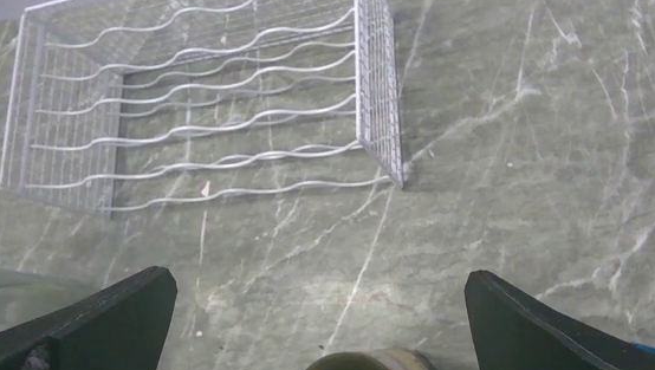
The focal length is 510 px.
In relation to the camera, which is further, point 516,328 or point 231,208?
point 231,208

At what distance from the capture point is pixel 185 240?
0.59 metres

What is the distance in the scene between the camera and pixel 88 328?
0.10 meters

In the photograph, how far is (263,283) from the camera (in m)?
0.55

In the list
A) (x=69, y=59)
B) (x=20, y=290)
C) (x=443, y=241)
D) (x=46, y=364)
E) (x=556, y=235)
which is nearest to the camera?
(x=46, y=364)

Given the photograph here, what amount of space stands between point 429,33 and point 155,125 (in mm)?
351

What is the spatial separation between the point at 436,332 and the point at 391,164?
165mm

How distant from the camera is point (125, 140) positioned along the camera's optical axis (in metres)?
0.66

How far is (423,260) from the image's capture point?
49.7 cm

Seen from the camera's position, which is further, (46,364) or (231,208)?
(231,208)

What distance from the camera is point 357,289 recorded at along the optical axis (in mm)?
511

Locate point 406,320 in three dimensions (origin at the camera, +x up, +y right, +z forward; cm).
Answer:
(-13.1, 7.6, 48.7)

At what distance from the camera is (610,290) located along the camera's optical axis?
437 mm

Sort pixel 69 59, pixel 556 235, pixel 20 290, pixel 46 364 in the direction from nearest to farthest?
pixel 46 364
pixel 556 235
pixel 20 290
pixel 69 59

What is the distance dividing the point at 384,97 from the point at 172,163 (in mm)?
279

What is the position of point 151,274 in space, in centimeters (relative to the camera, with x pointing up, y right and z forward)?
(-2.4, -4.7, 13.8)

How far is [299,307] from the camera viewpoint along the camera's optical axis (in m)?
0.53

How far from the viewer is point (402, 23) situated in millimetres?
576

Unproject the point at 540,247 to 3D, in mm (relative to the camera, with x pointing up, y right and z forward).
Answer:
(-58, 196, 465)

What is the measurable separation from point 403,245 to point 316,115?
179 millimetres

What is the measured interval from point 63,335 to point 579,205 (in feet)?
1.52

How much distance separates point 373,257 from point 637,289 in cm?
23.8

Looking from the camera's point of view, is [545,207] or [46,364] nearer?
[46,364]
